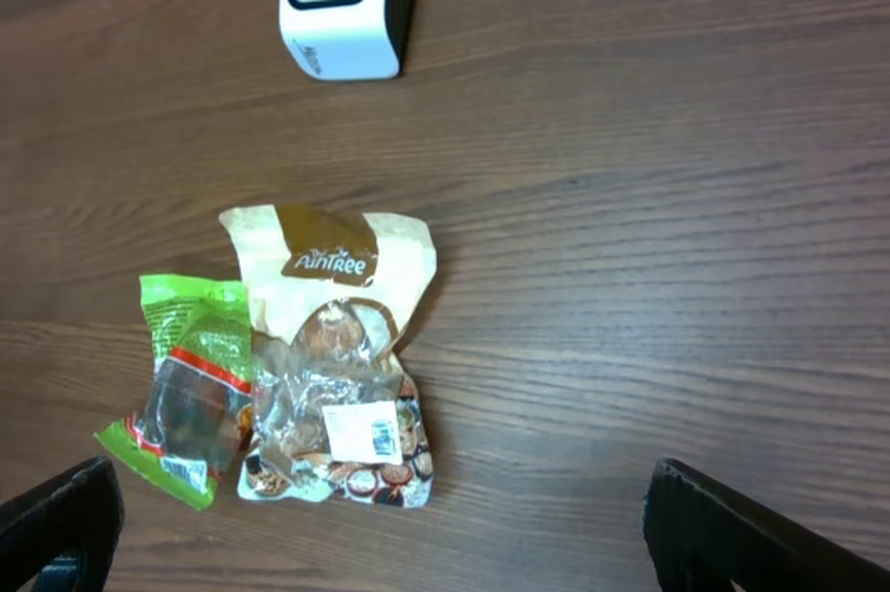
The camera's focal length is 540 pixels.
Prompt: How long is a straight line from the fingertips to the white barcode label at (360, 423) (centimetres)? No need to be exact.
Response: Approximately 26 centimetres.

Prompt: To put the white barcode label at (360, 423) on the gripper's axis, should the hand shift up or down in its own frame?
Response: It's down in the gripper's frame.

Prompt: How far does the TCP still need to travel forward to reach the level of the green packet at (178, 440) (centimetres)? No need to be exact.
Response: 24 centimetres more.

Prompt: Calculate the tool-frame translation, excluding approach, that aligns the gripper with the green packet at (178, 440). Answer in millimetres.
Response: The gripper should go 147 millimetres to the left and 190 millimetres down.

